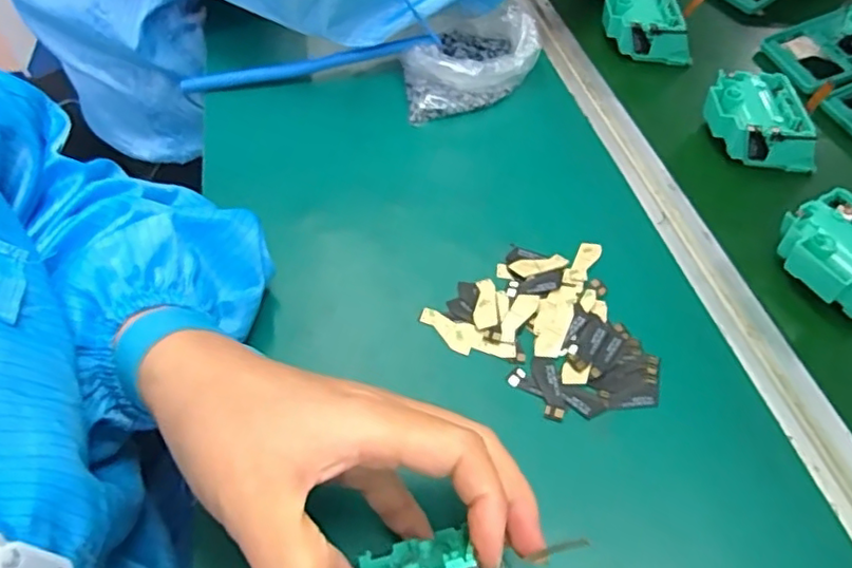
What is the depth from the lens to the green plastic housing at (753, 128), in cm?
49.2
